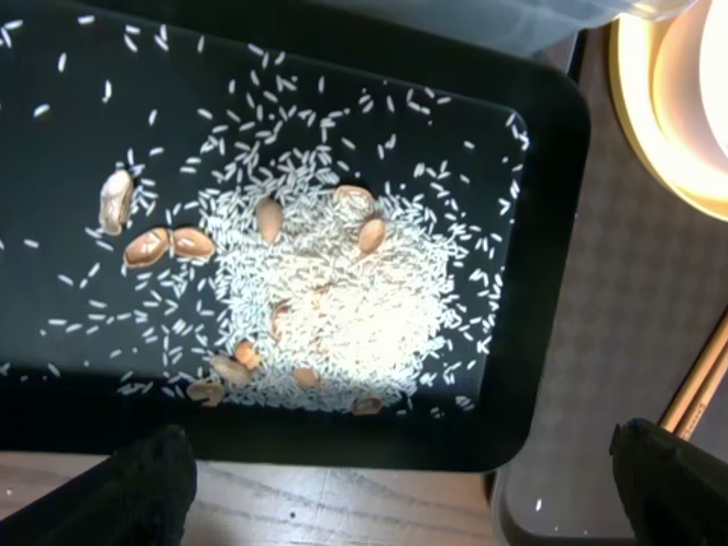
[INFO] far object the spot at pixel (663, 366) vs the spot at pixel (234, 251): spot at pixel (663, 366)
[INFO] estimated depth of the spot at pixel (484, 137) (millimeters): 245
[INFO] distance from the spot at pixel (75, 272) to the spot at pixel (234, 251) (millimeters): 68
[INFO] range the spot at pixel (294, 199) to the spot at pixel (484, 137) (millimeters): 100
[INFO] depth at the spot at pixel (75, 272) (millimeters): 224
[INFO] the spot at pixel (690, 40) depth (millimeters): 213
